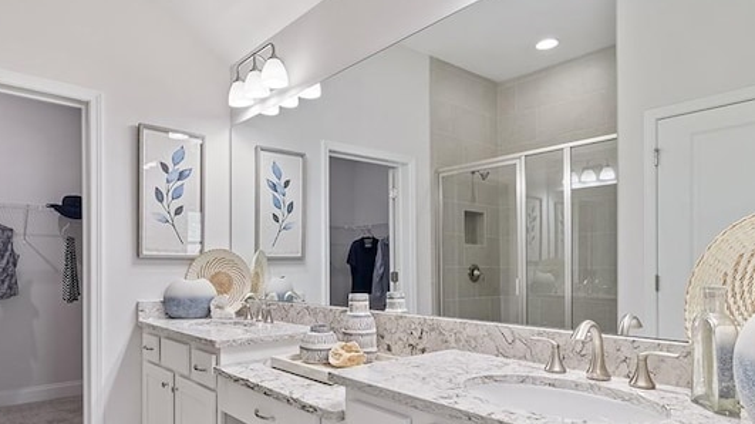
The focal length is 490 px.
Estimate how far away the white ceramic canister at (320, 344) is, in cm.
181.6
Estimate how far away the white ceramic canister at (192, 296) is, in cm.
266.0
